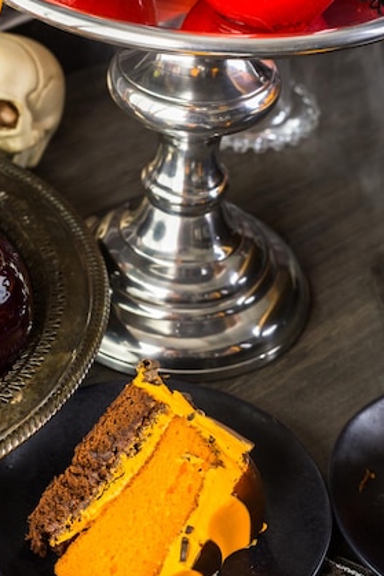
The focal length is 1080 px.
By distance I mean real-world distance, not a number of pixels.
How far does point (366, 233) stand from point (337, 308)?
0.36ft

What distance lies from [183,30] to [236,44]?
38 millimetres

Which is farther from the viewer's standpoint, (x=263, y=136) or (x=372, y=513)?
(x=263, y=136)

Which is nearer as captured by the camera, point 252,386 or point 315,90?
point 252,386

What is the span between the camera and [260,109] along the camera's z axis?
2.51ft

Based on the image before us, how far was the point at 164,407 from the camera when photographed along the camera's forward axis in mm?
633

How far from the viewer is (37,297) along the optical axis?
29.2 inches

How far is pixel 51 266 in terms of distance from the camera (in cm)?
76

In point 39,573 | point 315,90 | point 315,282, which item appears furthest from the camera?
point 315,90

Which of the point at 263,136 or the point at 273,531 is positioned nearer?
the point at 273,531

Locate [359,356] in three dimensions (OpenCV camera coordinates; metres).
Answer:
(0.13, 0.05, 0.85)

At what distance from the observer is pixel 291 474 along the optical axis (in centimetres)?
70

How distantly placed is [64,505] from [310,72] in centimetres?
68

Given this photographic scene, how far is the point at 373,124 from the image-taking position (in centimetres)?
111

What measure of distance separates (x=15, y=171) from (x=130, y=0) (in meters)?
0.23

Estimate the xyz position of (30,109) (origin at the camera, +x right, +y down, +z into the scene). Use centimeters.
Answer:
(-14, -15, 92)

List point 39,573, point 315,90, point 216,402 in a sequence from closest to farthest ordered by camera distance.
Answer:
1. point 39,573
2. point 216,402
3. point 315,90

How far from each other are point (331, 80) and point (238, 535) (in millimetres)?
653

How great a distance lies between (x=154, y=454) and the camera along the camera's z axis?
24.9 inches

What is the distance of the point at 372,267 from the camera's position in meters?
0.94

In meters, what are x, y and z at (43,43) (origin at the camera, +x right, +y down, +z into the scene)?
(-0.15, -0.24, 1.07)

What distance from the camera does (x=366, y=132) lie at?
3.61 feet

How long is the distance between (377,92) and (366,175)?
0.16 m
